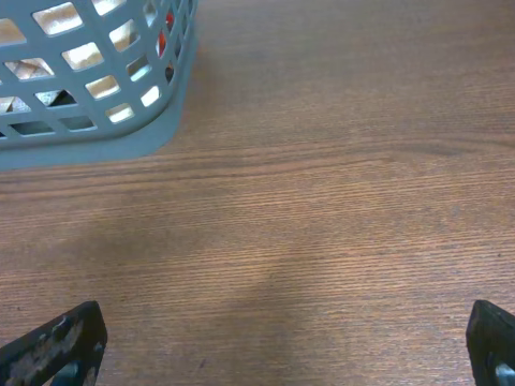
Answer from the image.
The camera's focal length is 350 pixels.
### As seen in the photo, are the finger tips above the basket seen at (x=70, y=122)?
No.

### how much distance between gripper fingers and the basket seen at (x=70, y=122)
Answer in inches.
About 9.6 inches.

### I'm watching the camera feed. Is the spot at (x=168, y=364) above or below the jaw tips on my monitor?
Below.

